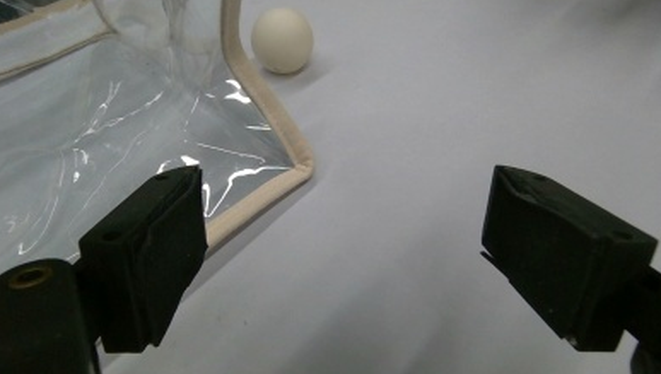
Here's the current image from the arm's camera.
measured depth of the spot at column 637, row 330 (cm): 6.8
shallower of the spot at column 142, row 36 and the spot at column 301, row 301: spot at column 301, row 301
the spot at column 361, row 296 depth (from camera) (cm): 14.3
